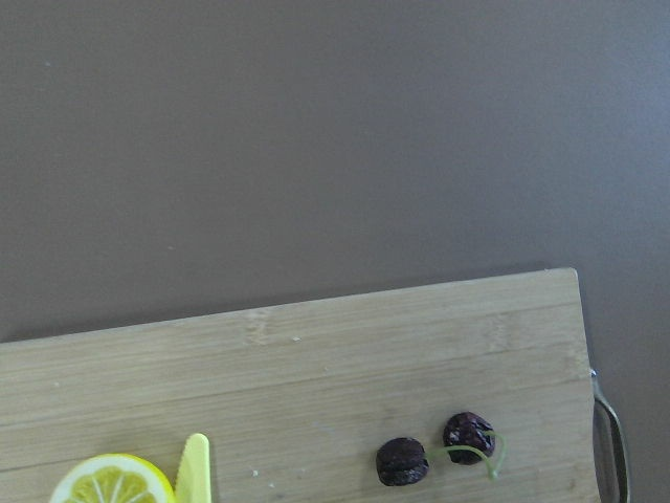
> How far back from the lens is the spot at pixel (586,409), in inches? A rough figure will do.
Looks like 11 in.
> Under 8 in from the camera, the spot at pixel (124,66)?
no
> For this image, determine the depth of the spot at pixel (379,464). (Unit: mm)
The spot at pixel (379,464) sits about 260 mm away.
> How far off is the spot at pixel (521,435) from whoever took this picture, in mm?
Maybe 273 mm.
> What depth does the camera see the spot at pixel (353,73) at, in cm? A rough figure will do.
I'd say 29 cm.
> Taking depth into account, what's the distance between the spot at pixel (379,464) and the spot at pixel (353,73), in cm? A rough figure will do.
About 22 cm, straight-line.
